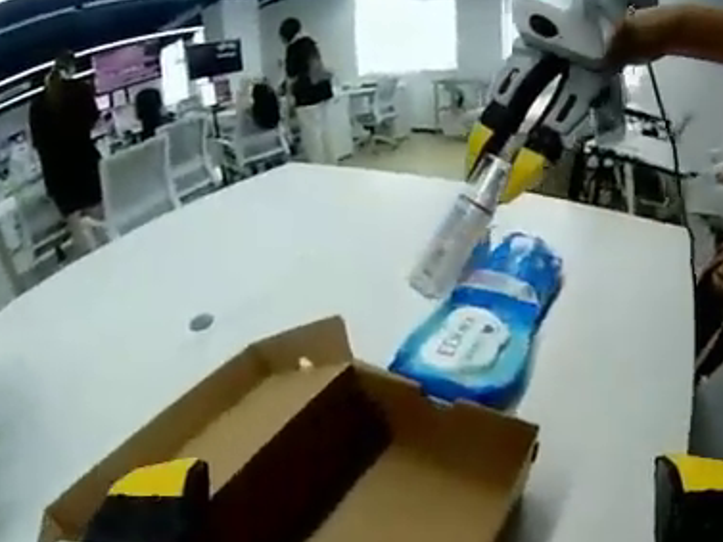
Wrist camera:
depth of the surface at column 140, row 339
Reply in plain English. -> The surface at column 140, row 339 lies at roughly 20.8 in from the camera.
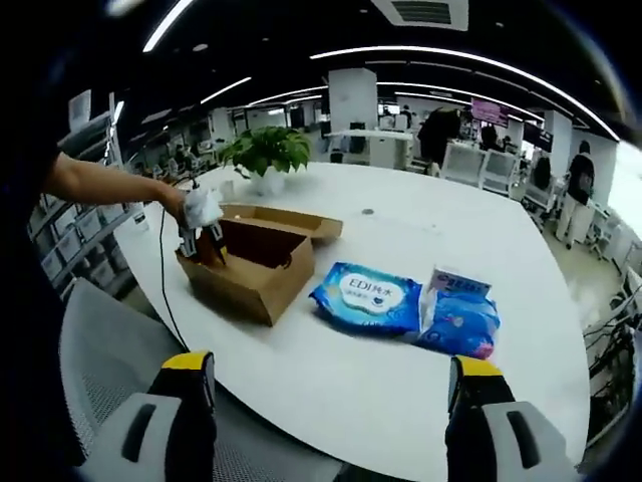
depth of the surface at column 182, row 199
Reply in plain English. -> The surface at column 182, row 199 lies at roughly 13.0 in from the camera.
